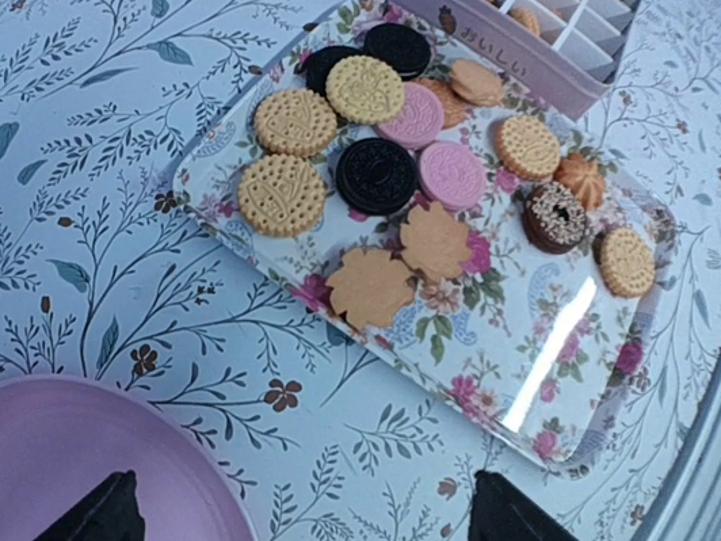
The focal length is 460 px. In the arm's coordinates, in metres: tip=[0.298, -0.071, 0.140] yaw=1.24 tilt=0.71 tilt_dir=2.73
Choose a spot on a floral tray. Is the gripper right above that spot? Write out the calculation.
Floral tray: at (526, 343)
Spot straight below the gripper: (286, 438)
Gap right in the image ~ 0.138 m
Gap up in the image ~ 0.047 m
Image right, in the arm's axes = (cos(yaw), sin(yaw)) = (cos(1.24), sin(1.24)) = (0.325, 0.946)
Image up, in the arm's axes = (-sin(yaw), cos(yaw)) = (-0.946, 0.325)
Move = gap right * image right + gap up * image up = 0.138 * (0.325, 0.946) + 0.047 * (-0.946, 0.325) = (0.000, 0.146) m
Goal = tip + move = (0.298, -0.071) + (0.000, 0.146) = (0.298, 0.075) m
Length of the move = sqrt(0.000**2 + 0.146**2) = 0.146 m
Lined up (within 0.02 m)? 0.146 >= 0.02, so no
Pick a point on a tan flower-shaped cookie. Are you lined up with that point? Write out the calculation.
Tan flower-shaped cookie: at (369, 285)
Spot straight below the gripper: (286, 438)
Gap right in the image ~ 0.041 m
Gap up in the image ~ 0.078 m
Image right, in the arm's axes = (cos(yaw), sin(yaw)) = (cos(1.24), sin(1.24)) = (0.325, 0.946)
Image up, in the arm's axes = (-sin(yaw), cos(yaw)) = (-0.946, 0.325)
Move = gap right * image right + gap up * image up = 0.041 * (0.325, 0.946) + 0.078 * (-0.946, 0.325) = (-0.060, 0.064) m
Goal = tip + move = (0.298, -0.071) + (-0.060, 0.064) = (0.238, -0.007) m
Length of the move = sqrt((-0.060)**2 + 0.064**2) = 0.088 m
Lined up (within 0.02 m)? 0.088 >= 0.02, so no
